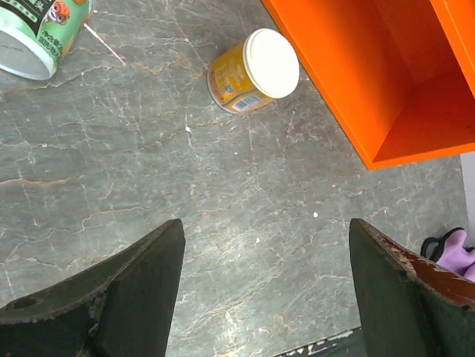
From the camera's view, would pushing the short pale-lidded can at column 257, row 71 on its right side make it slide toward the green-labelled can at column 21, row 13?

yes

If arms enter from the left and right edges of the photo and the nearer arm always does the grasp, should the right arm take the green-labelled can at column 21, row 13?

no

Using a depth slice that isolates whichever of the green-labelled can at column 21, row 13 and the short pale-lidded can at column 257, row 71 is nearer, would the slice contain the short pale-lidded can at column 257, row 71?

no

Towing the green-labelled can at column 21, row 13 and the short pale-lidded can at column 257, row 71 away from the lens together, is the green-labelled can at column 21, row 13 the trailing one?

yes

